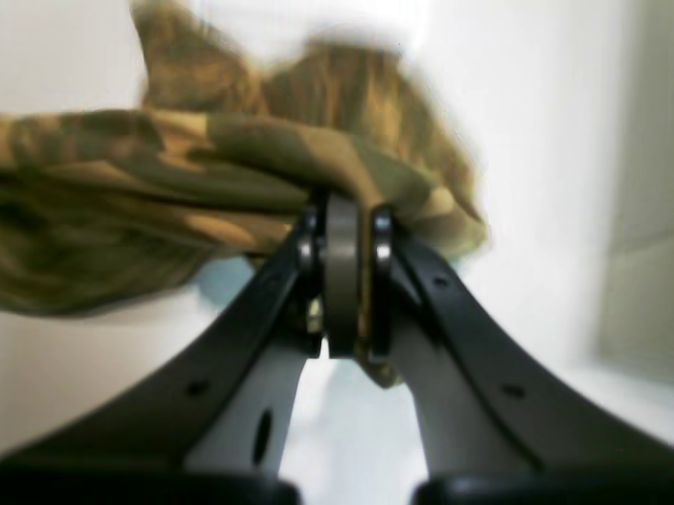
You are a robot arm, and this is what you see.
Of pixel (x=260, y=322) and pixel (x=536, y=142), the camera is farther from pixel (x=536, y=142).
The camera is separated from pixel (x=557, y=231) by 34.1 cm.
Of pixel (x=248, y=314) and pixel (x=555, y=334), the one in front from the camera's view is pixel (x=248, y=314).
